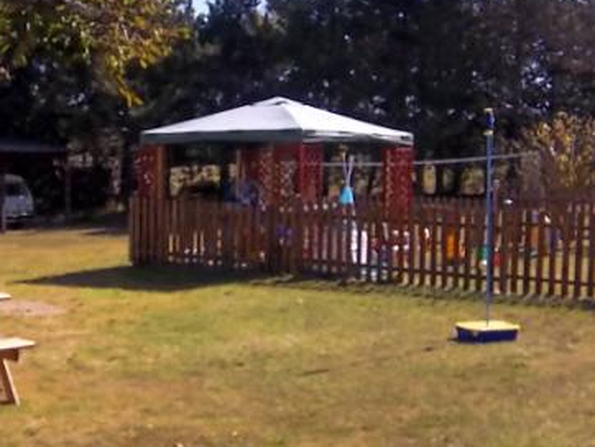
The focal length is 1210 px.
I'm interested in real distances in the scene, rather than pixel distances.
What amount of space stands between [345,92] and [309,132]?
15106 millimetres

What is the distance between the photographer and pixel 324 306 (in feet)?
41.3

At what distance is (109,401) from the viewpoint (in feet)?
25.7

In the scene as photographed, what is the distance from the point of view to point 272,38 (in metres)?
32.5

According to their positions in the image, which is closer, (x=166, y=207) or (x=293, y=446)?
(x=293, y=446)

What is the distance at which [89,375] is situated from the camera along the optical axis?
875 centimetres

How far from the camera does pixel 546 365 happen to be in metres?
9.18

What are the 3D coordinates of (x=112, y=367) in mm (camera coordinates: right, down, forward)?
(-1383, 1079, 9079)

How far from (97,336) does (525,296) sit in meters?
4.86

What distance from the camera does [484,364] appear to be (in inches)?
363

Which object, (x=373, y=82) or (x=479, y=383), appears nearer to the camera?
(x=479, y=383)

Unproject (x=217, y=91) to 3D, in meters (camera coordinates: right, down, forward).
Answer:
(-2.17, -3.62, 33.11)

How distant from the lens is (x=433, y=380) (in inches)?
337

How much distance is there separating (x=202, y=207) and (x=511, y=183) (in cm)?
1217

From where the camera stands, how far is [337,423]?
23.8ft

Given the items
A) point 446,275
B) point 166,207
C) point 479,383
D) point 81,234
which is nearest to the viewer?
point 479,383

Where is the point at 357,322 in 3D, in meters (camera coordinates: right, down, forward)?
(0.54, 0.91, 11.38)

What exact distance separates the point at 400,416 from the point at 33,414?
2.22 metres

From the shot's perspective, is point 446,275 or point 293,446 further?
point 446,275

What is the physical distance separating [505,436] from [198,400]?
6.69 feet

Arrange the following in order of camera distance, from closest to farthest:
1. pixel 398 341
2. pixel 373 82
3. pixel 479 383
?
pixel 479 383, pixel 398 341, pixel 373 82

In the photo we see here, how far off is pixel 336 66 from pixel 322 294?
18405mm

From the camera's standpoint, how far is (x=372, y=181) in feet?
122
